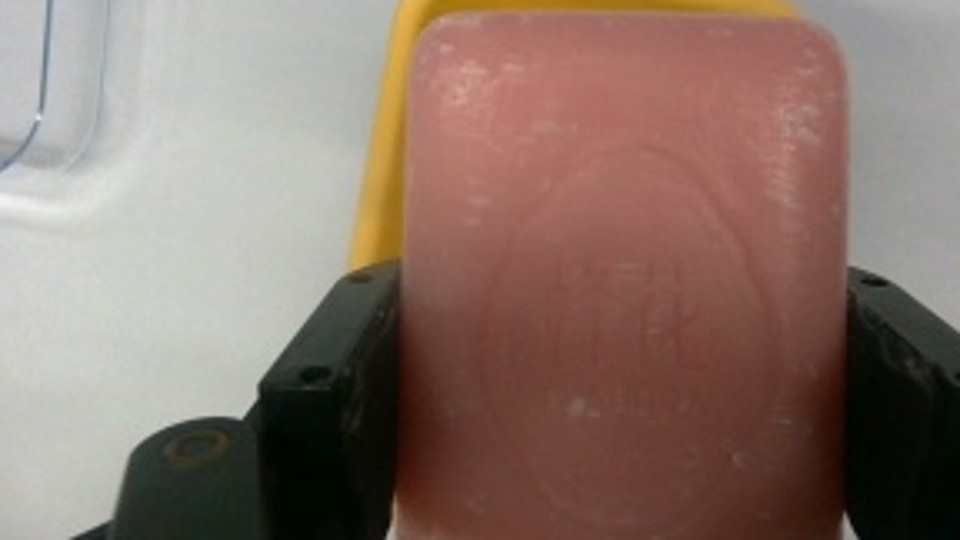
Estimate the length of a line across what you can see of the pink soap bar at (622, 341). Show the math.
Actual size ≈ 4.5 cm
Edges: (403, 338), (840, 345)
Size in pixels = √((840 − 403)² + (345 − 338)²) = 437 px
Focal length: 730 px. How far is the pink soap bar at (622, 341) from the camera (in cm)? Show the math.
Depth = focal length × actual size ÷ size in pixels = 730 × 4.5 ÷ 437 = 7.5 cm
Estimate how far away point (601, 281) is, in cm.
7.1
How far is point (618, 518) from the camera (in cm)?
7.2
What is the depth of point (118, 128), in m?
0.198
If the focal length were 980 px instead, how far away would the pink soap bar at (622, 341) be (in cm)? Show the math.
Depth = focal length × actual size ÷ size in pixels = 980 × 4.5 ÷ 437 = 10.1 cm
